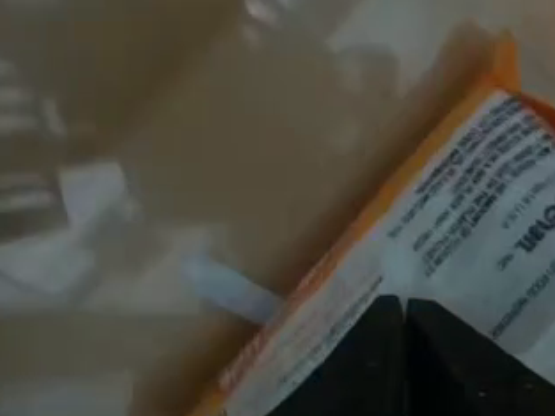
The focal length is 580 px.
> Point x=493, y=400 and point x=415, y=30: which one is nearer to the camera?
Point x=493, y=400 is closer to the camera.
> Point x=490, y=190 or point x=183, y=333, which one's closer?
Going with point x=490, y=190.
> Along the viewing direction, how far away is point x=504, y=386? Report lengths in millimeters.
Around 65 millimeters.
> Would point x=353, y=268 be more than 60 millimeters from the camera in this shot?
yes
